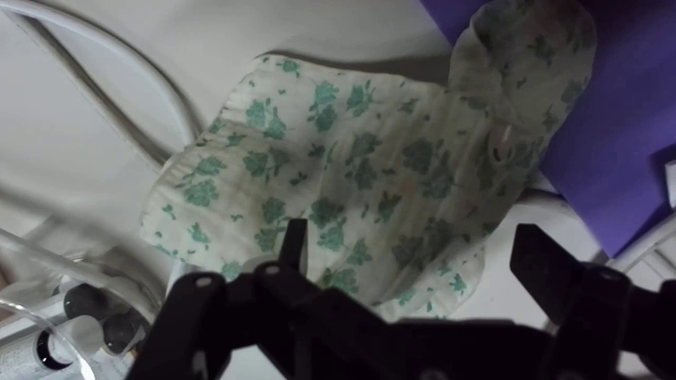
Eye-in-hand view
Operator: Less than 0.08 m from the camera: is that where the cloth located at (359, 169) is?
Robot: No
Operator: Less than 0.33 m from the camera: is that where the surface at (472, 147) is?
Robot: Yes
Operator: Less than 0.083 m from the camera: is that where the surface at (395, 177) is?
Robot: No
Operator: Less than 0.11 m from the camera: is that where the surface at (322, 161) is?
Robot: No
